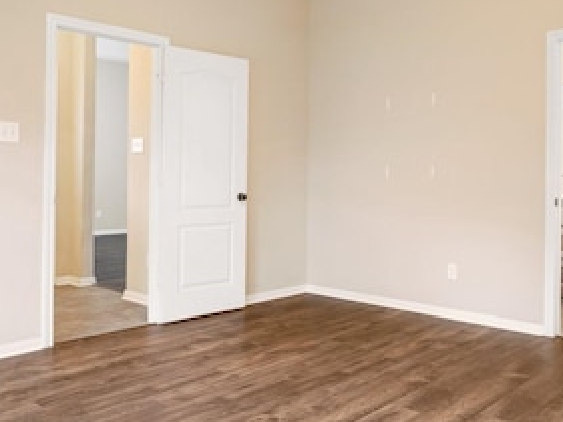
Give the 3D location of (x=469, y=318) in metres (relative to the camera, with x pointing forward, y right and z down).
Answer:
(4.60, 1.51, 0.85)

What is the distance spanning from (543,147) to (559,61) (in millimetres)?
644

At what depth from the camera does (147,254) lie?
508 cm

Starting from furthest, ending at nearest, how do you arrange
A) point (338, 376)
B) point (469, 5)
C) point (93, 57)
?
1. point (93, 57)
2. point (469, 5)
3. point (338, 376)

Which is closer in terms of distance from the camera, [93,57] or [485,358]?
[485,358]

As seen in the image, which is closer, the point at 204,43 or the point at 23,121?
the point at 23,121

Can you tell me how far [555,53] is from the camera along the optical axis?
4.02 meters

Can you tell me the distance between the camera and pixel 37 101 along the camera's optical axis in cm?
398

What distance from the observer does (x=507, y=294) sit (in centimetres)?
436

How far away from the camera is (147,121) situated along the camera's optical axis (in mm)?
5173

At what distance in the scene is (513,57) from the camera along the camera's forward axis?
13.9 feet

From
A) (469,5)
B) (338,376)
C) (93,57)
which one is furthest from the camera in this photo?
(93,57)

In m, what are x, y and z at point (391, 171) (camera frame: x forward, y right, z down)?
(5.10, 0.99, -0.36)

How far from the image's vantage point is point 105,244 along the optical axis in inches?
386

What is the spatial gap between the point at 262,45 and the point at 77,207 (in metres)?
2.62

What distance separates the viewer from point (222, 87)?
4.92 metres

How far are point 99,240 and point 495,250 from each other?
7.61 m

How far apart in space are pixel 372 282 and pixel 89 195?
303cm

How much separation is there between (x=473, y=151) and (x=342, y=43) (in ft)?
5.64

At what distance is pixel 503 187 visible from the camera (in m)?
4.34

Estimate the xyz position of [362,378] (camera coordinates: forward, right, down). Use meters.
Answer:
(3.42, 0.48, 0.96)

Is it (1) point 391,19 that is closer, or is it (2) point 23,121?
(2) point 23,121

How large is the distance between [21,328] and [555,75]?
4.04 metres
